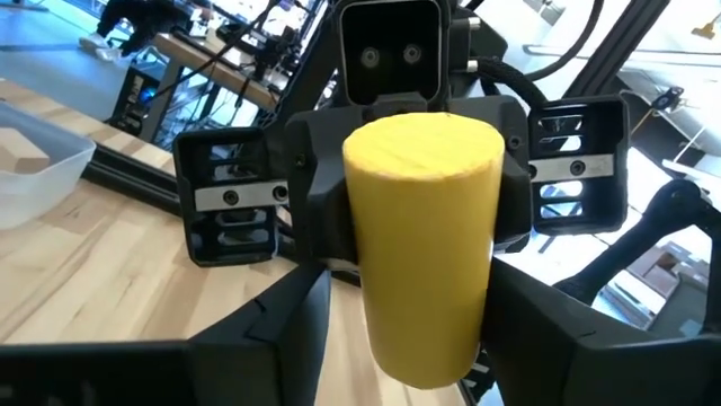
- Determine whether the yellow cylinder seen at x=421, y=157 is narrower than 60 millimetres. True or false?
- true
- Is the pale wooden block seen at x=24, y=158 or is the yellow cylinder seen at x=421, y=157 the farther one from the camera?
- the pale wooden block
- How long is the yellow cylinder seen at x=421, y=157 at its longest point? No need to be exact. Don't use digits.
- sixty-four millimetres
